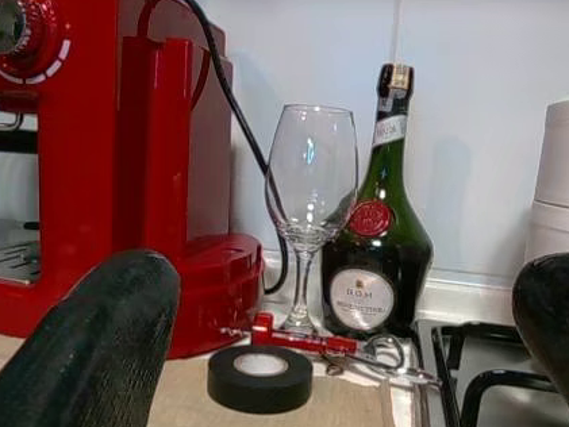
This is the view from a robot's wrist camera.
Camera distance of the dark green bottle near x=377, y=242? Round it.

Roughly 46 centimeters.

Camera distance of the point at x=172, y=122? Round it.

Roughly 43 centimeters.

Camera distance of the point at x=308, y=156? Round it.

Roughly 45 centimeters.

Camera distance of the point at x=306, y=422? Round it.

Roughly 32 centimeters.

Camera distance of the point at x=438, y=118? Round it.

Roughly 55 centimeters.

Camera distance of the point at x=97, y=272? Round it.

Roughly 9 centimeters.

